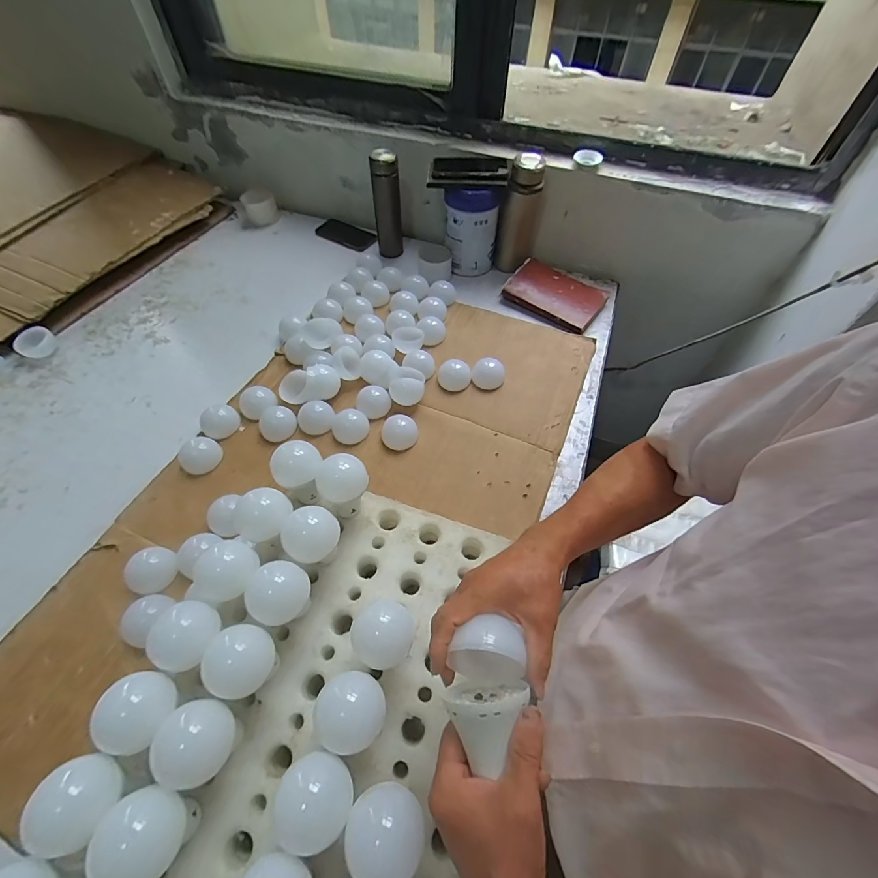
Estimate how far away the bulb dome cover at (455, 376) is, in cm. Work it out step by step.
Endpoints: (436, 376), (471, 376)
True span ≈ 6.9 cm
Apparent span = 471 - 436 = 35 px
Focal length ≈ 400 px
Distance from the camera = focal length × true span / apparent span = 400 × 6.9 / 35 = 78.9 cm
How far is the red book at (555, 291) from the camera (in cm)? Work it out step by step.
Endpoints: (510, 276), (597, 315)
True span ≈ 22.2 cm
Apparent span = √((597 - 510)² + (315 - 276)²) = 95 px
Distance from the camera = focal length × true span / apparent span = 400 × 22.2 / 95 = 93.5 cm
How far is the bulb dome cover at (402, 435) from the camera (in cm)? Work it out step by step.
Endpoints: (380, 433), (418, 433)
True span ≈ 6.8 cm
Apparent span = 418 - 380 = 38 px
Distance from the camera = focal length × true span / apparent span = 400 × 6.8 / 38 = 71.6 cm
